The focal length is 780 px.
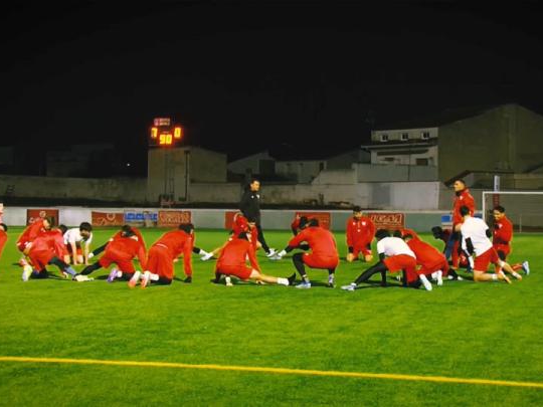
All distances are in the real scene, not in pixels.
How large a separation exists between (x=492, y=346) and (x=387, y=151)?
199ft

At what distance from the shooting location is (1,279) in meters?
16.7

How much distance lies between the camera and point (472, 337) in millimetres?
9721

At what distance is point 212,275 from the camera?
17.7 metres

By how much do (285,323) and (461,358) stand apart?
9.94ft

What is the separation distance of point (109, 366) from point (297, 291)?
21.9 ft

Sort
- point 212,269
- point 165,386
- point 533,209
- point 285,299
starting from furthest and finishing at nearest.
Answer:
point 533,209 > point 212,269 > point 285,299 > point 165,386

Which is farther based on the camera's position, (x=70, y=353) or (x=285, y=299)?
(x=285, y=299)

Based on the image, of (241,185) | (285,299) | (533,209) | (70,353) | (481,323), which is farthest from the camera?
(241,185)

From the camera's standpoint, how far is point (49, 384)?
7317 mm

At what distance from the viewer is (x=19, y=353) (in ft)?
28.7

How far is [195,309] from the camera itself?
12.2 metres

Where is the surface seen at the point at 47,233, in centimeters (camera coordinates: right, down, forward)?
(-482, 65, 1703)

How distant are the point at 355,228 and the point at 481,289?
7.45 metres

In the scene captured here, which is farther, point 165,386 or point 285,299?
point 285,299

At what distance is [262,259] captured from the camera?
75.3 ft

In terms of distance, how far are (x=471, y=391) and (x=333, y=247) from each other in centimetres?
806

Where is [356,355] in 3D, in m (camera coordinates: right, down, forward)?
(0.94, 1.68, 8.59)

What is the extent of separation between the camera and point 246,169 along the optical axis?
78.4 m

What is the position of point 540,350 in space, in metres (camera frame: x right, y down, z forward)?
(3.10, 1.69, 8.87)

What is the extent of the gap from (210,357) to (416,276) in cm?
725

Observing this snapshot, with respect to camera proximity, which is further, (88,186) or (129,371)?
(88,186)

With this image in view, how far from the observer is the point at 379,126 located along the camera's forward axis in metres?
75.4
